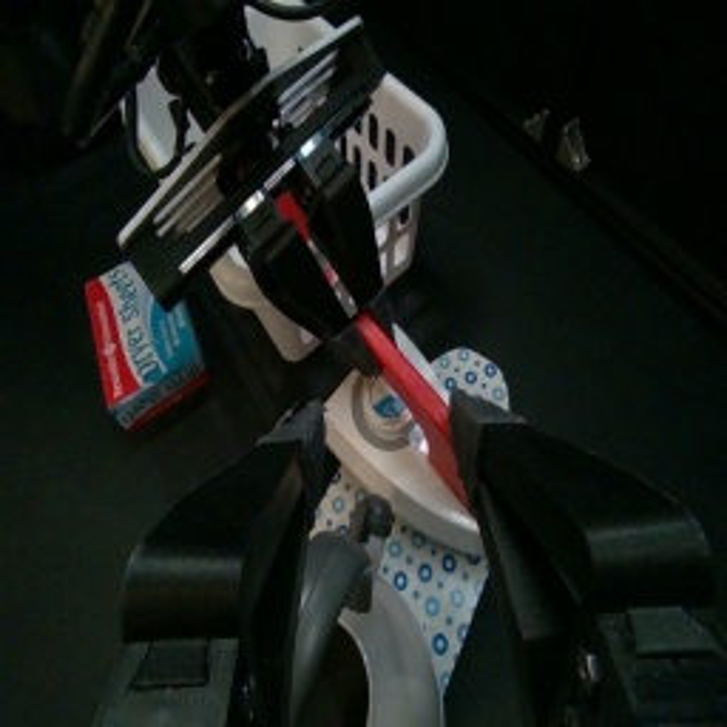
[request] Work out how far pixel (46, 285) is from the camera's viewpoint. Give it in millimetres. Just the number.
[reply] 448
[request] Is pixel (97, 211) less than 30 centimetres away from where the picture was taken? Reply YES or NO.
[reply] NO
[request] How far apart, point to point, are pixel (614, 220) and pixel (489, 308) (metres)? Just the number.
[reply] 0.118
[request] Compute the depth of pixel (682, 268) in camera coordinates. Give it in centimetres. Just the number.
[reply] 33.4
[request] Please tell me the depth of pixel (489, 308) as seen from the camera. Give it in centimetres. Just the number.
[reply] 35.4
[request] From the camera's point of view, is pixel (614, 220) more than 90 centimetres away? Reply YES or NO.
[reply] NO
